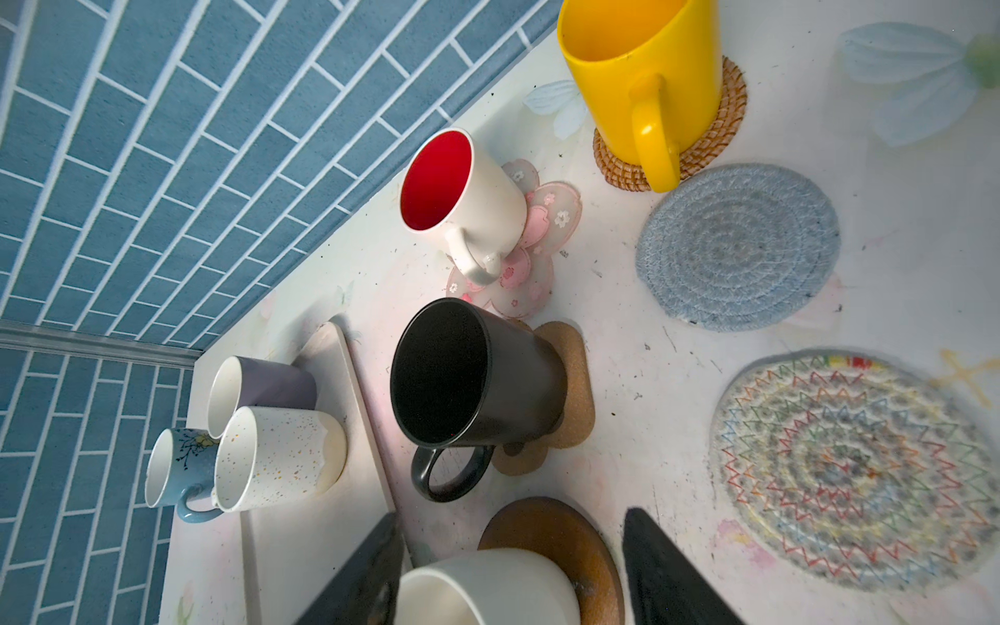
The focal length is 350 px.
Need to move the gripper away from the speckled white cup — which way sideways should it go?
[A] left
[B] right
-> [B] right
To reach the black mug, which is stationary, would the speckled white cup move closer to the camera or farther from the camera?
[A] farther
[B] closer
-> [B] closer
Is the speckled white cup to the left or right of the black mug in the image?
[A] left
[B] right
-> [A] left
